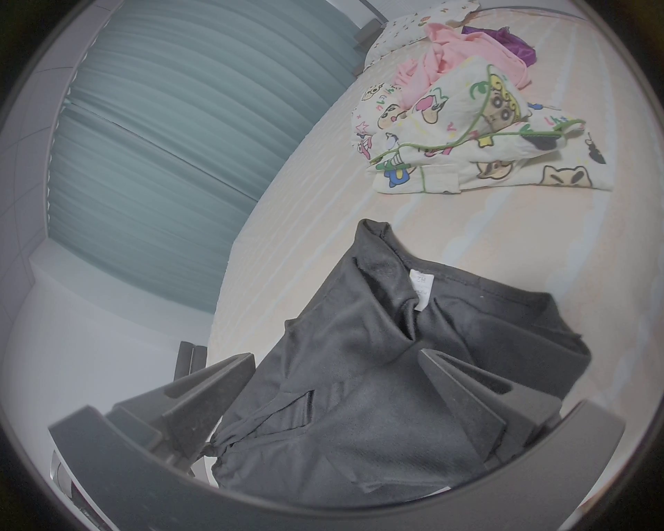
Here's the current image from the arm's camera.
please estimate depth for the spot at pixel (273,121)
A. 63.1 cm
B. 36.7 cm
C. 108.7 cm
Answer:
C. 108.7 cm
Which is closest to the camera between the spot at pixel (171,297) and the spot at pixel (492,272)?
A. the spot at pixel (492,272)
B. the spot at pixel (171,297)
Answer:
A. the spot at pixel (492,272)
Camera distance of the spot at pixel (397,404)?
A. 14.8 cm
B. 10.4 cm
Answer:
B. 10.4 cm
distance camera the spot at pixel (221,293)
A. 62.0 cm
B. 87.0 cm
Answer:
B. 87.0 cm
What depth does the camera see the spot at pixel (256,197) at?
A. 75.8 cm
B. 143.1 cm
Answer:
B. 143.1 cm
